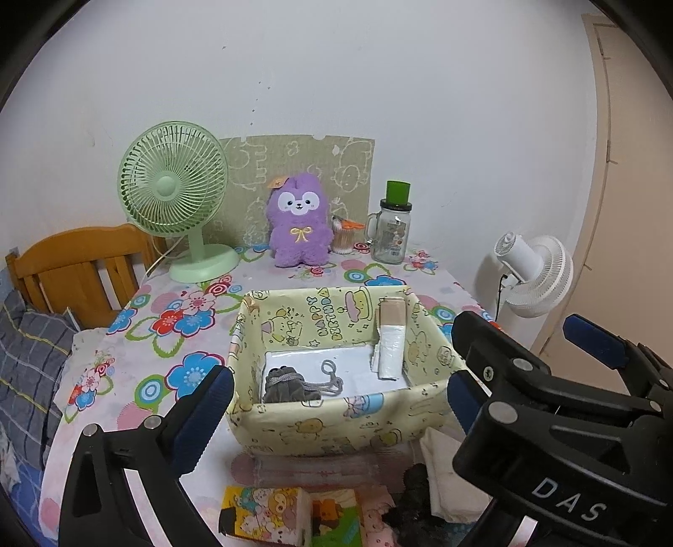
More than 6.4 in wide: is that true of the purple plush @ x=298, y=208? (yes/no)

no

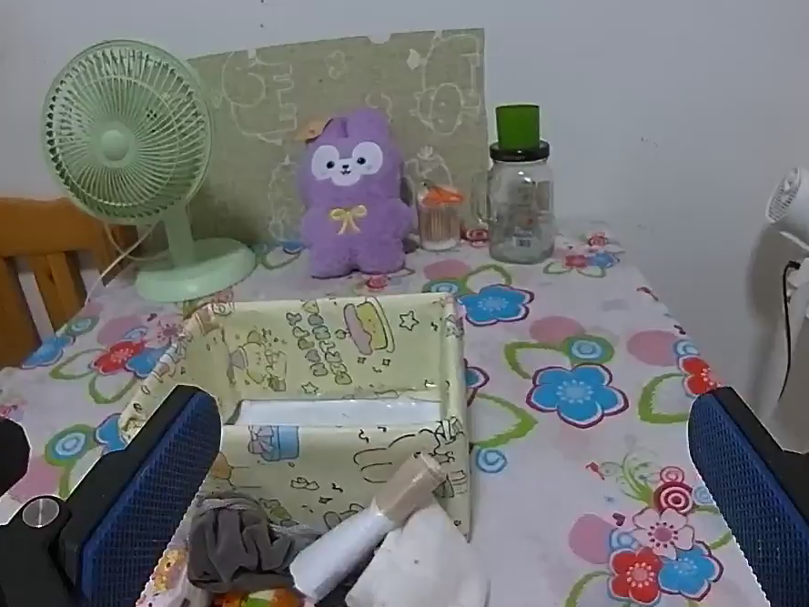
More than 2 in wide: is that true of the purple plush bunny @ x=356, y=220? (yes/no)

yes

